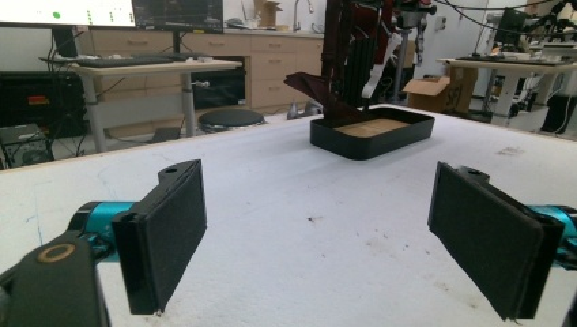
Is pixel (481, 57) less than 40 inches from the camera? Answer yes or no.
No.
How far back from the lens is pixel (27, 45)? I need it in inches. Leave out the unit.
85.1
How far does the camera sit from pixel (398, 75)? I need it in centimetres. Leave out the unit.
341.2
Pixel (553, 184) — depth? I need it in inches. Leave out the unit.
12.8
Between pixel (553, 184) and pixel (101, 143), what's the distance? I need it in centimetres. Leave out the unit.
182.2
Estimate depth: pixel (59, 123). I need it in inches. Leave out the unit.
85.7
